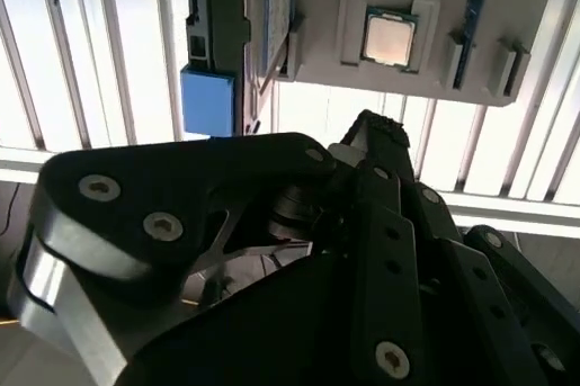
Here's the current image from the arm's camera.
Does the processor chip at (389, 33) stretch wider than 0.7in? Yes
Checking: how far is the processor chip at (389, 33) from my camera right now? Approximately 0.301m
